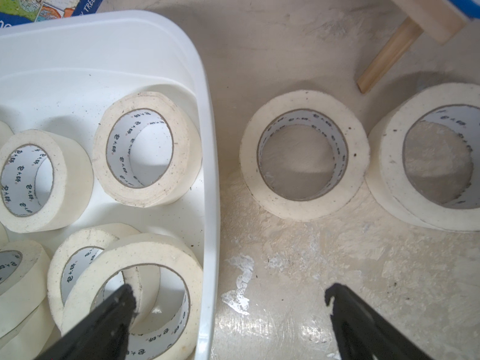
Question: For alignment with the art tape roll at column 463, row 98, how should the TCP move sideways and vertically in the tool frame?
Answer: 19.1 centimetres to the right, then 7.0 centimetres up.

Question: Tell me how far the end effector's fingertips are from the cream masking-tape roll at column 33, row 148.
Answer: ~31.2 centimetres.

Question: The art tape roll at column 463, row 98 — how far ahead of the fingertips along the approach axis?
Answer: ~12.1 centimetres.

